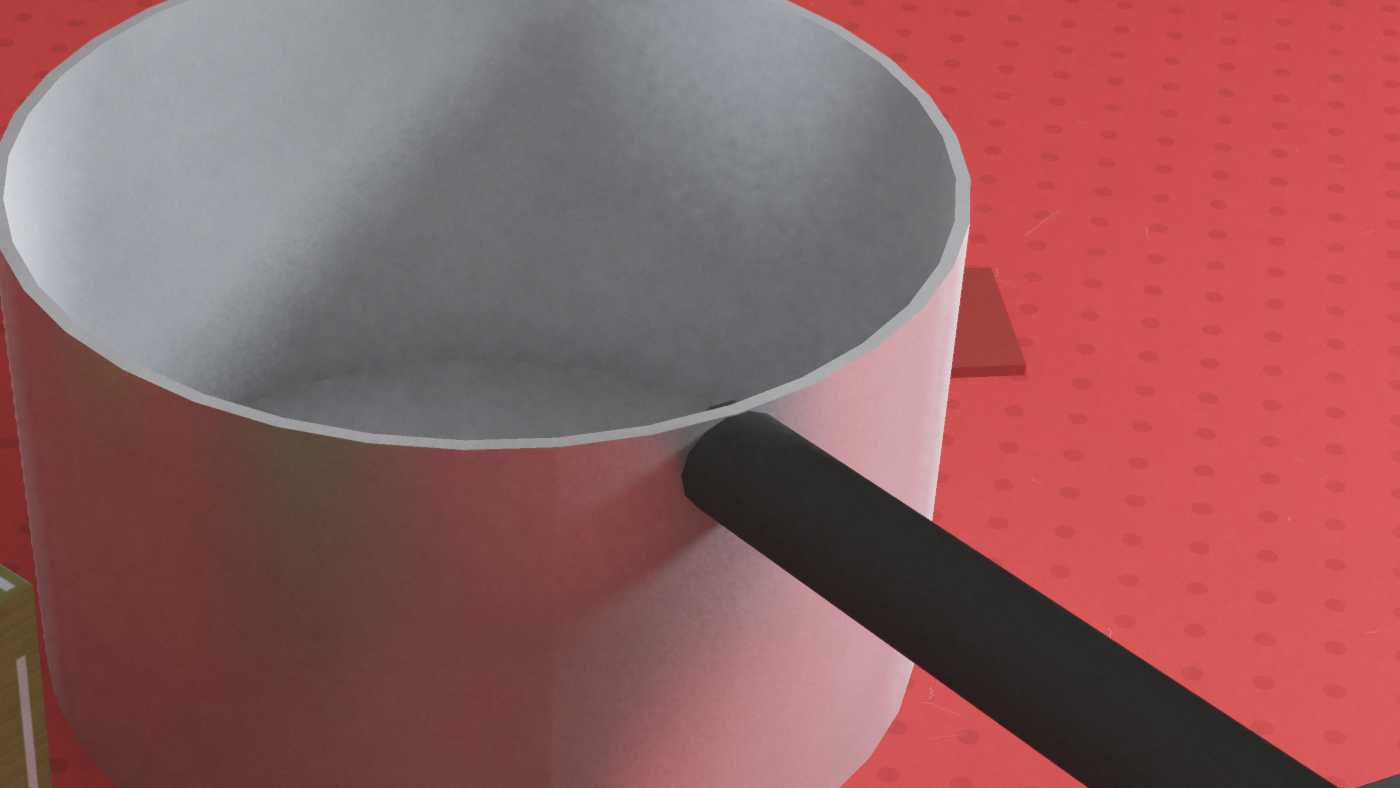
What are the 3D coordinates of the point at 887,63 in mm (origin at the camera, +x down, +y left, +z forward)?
(-72, -41, 741)

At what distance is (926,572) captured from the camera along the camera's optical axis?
57.3cm

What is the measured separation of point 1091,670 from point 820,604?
5.63 inches

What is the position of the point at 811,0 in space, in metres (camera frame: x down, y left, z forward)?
(-0.116, -0.033, 1.009)

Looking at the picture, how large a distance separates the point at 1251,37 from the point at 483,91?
0.967ft

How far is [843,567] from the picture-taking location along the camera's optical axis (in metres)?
0.588

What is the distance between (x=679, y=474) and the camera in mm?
631

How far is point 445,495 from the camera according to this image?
623 mm

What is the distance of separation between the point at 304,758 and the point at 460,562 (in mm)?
63

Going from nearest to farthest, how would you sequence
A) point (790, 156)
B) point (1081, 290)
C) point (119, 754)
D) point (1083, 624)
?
point (1083, 624) < point (119, 754) < point (790, 156) < point (1081, 290)

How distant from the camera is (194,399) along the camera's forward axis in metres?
0.626

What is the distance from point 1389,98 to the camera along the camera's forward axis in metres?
0.972

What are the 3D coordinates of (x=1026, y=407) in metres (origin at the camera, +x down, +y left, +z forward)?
(0.003, -0.080, 0.837)

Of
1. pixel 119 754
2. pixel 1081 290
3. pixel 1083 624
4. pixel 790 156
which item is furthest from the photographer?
pixel 1081 290

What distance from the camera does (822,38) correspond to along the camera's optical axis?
75.6 centimetres

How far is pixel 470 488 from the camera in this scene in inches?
24.48

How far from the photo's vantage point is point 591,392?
82.9 centimetres

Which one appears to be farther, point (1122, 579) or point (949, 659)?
point (1122, 579)

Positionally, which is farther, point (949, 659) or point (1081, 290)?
point (1081, 290)

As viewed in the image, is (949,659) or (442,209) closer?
(949,659)

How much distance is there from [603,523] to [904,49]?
0.383m

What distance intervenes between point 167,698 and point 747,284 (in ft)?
0.632

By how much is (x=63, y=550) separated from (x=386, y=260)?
0.155m
